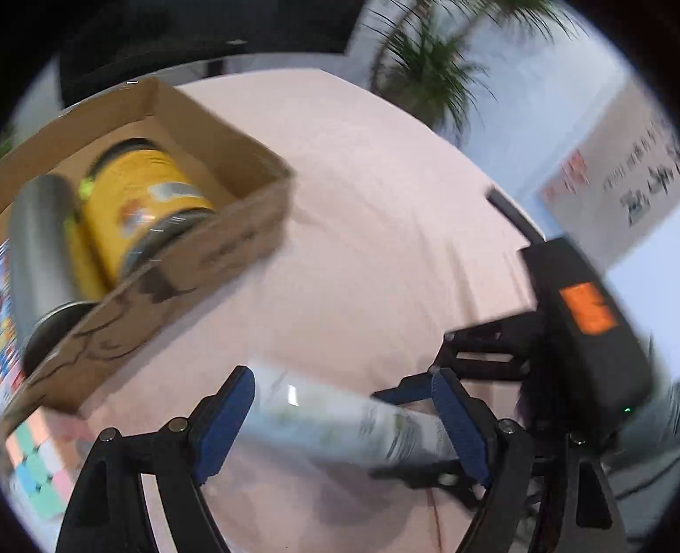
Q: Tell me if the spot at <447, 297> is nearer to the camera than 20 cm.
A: no
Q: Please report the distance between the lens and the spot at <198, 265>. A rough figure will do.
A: 15 cm
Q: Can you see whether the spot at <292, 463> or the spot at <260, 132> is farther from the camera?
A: the spot at <260, 132>
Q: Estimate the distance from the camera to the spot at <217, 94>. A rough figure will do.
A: 37 cm
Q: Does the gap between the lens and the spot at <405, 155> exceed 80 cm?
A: no
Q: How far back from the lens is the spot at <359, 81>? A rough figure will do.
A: 122 cm
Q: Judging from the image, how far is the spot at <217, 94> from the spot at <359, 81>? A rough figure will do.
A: 119 cm
